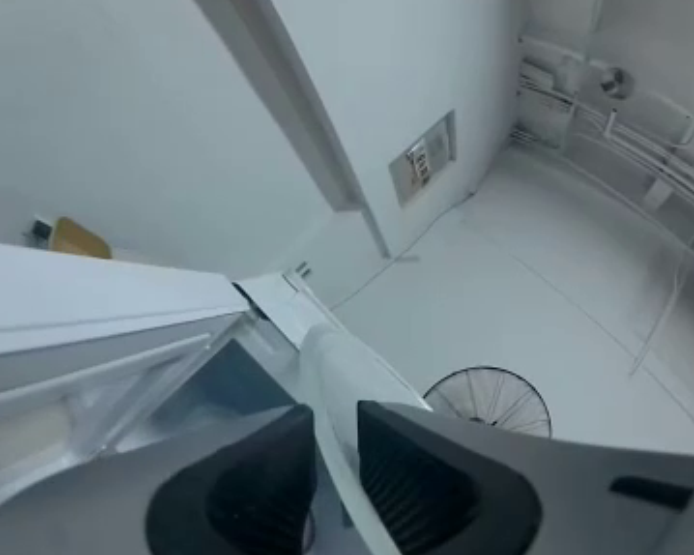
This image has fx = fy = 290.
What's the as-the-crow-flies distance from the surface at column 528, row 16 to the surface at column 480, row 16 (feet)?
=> 1.9
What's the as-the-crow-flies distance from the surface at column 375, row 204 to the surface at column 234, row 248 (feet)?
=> 2.6
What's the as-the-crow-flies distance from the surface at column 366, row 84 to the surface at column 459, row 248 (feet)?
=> 4.6
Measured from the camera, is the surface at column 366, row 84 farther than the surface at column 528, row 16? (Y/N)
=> N
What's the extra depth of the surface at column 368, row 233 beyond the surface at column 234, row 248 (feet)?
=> 1.5
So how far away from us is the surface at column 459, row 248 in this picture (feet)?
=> 6.8
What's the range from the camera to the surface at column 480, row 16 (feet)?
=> 3.6
